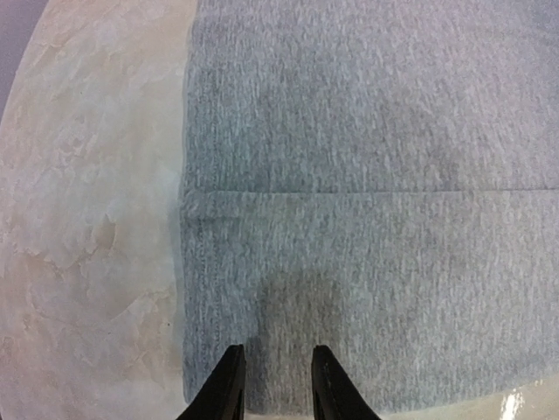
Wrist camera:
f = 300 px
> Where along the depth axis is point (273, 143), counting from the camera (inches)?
5.8 inches.
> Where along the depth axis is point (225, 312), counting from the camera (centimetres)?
13.7 centimetres.
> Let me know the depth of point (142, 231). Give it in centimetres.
15.2 centimetres.
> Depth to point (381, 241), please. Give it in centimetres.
13.1 centimetres.
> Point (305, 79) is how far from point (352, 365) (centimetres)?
14.7 centimetres.
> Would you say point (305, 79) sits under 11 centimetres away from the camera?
No.
